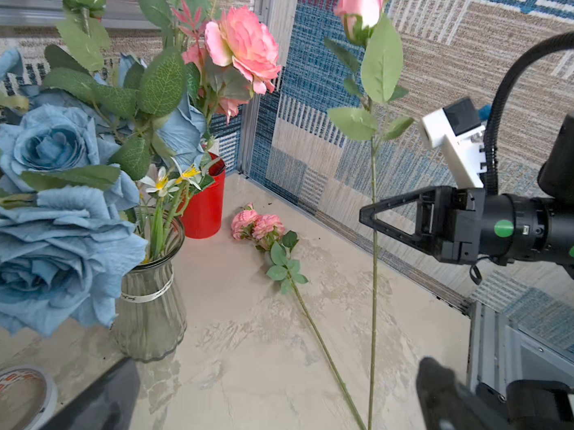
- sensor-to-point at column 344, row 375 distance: 46.1 cm
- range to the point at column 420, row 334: 55.5 cm
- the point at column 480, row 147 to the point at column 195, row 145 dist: 27.0 cm
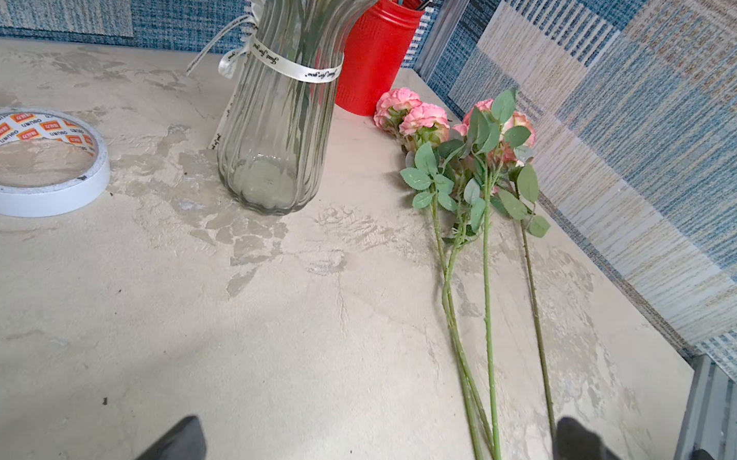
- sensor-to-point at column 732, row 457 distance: 39.4 cm
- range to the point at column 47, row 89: 34.6 cm
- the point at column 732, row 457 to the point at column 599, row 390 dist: 19.5 cm
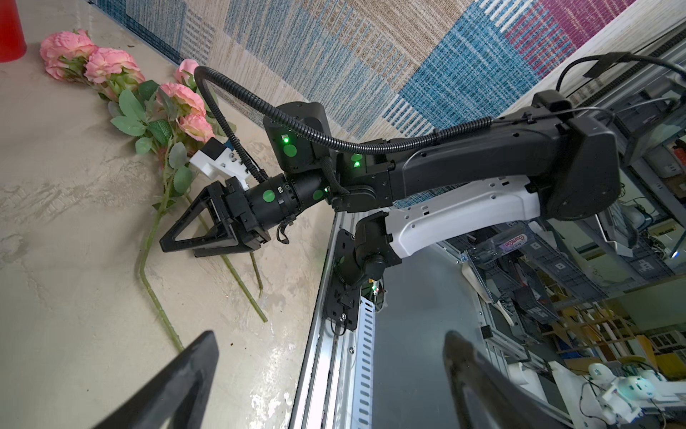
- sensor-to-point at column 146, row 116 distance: 38.8 cm
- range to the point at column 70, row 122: 34.9 cm
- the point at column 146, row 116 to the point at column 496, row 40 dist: 64.5 cm
